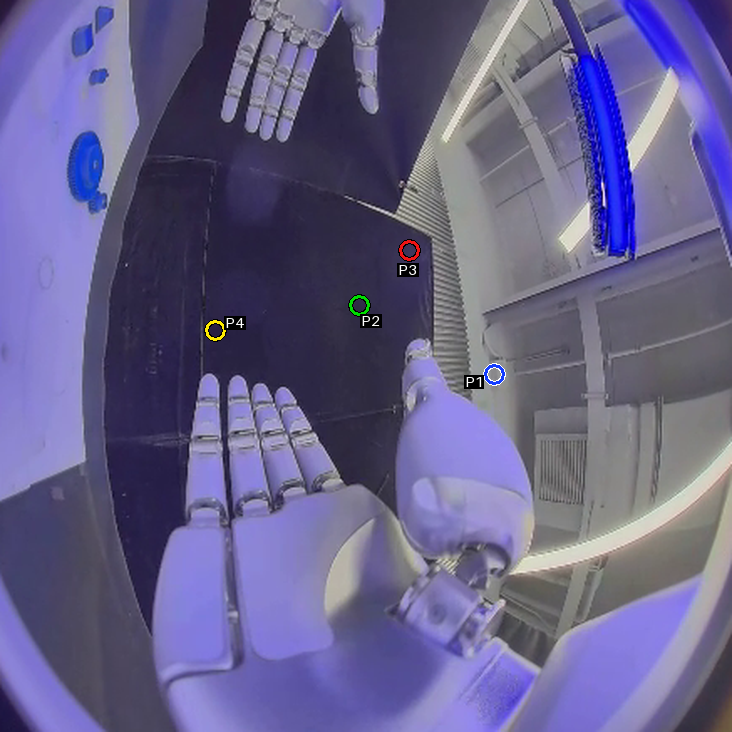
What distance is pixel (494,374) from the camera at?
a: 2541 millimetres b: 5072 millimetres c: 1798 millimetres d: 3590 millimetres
c

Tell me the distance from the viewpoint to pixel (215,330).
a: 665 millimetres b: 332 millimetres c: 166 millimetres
a

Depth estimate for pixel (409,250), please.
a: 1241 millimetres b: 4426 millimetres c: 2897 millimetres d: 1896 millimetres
a

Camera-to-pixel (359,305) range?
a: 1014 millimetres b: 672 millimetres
a

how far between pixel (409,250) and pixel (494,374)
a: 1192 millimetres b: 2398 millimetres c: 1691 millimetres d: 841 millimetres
a

